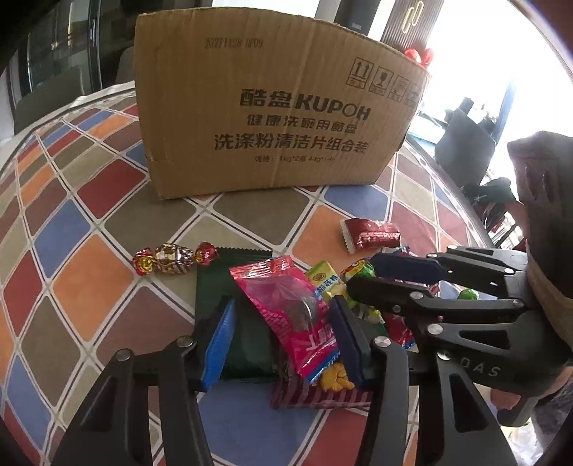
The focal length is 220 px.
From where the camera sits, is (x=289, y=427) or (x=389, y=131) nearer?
(x=289, y=427)

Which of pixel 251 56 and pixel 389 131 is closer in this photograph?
pixel 251 56

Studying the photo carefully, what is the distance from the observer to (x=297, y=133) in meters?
0.15

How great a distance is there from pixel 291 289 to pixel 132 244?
12.7cm

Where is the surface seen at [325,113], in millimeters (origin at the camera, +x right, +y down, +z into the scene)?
(30, -95, 138)

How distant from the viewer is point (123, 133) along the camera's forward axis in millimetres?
218

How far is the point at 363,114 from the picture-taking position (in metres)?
0.14

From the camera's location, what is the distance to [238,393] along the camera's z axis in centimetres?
10.7

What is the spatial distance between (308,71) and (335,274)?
13.7cm

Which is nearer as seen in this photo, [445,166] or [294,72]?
[294,72]

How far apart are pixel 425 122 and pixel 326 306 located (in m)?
3.06

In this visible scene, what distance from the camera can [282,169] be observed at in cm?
17.8

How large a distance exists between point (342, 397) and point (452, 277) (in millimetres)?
108

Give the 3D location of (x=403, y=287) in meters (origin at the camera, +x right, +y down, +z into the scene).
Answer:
(0.065, 0.024, 0.106)

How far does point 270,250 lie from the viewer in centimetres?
16.5

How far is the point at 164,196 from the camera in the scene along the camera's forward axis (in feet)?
0.52

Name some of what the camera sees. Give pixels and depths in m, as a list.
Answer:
- pink packet [290,312]: 0.111 m
- cardboard box [276,103]: 0.123 m
- foil-wrapped candy [173,256]: 0.126 m
- dark green packet [247,323]: 0.121 m

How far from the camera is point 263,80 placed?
0.347ft
